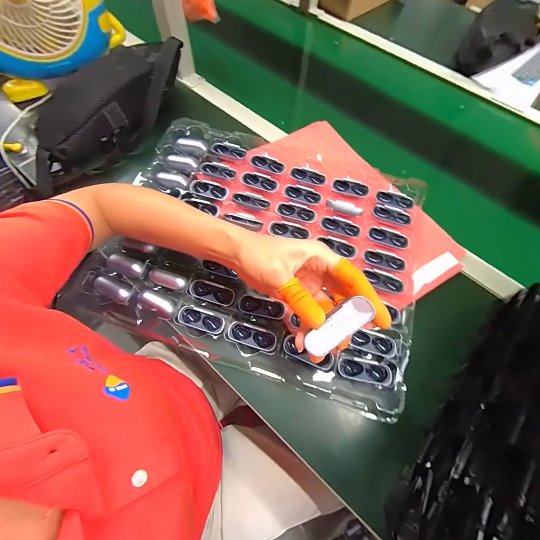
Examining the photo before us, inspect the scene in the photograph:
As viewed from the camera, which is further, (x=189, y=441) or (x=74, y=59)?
(x=74, y=59)

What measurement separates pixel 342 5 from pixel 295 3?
13.7 cm

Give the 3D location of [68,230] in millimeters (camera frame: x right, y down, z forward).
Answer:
(-199, -39, 265)

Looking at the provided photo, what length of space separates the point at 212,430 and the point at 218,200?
0.34 m

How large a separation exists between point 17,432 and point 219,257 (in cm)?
18.4

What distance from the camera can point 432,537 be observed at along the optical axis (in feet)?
0.70

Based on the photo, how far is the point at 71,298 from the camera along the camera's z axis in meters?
0.34

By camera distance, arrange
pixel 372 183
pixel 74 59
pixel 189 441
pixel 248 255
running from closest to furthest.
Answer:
pixel 248 255, pixel 189 441, pixel 372 183, pixel 74 59

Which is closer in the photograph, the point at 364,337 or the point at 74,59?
the point at 364,337

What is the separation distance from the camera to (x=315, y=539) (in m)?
0.83

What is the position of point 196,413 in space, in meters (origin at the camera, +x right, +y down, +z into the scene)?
(-0.108, 0.210, 0.391)

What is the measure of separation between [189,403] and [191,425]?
29 millimetres

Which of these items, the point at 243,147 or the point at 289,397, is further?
the point at 289,397

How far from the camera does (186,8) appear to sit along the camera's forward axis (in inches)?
18.63

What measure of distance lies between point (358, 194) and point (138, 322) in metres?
0.37

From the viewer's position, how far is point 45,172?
0.44m

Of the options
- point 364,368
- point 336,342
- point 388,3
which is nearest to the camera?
point 336,342

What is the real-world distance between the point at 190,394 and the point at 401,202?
1.447 ft

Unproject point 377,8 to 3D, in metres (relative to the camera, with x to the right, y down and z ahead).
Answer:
(0.312, -0.763, 0.781)

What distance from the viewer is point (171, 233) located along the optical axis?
11.32 inches

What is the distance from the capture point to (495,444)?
0.22 meters

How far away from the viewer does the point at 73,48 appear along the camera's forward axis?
50.1 cm

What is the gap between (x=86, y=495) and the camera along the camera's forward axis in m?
0.17
